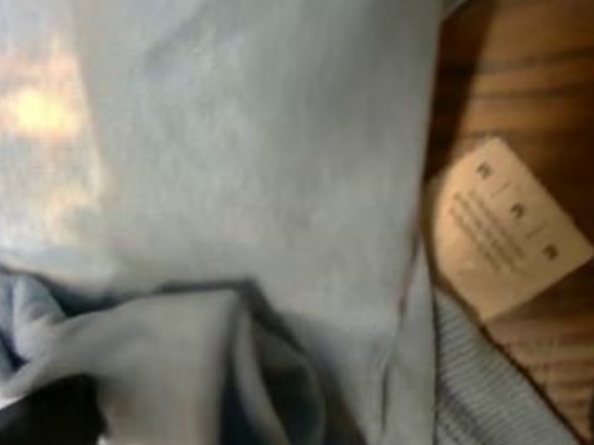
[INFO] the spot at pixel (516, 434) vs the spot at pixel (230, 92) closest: The spot at pixel (230, 92).
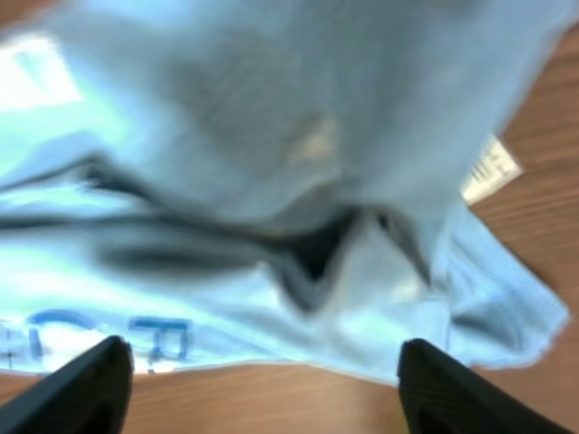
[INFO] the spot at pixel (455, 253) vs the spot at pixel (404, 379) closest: The spot at pixel (404, 379).
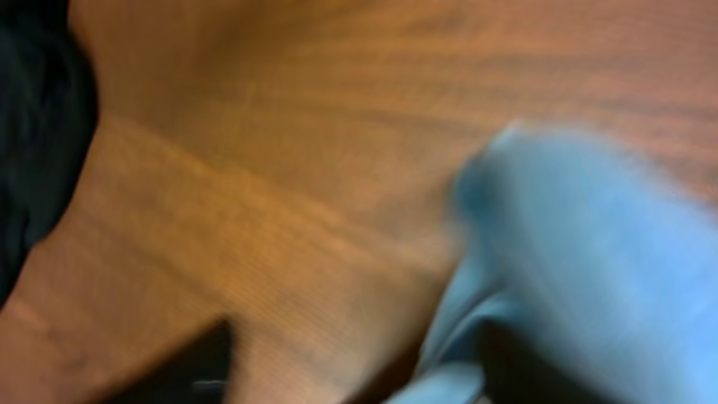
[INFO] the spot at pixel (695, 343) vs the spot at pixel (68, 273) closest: The spot at pixel (695, 343).
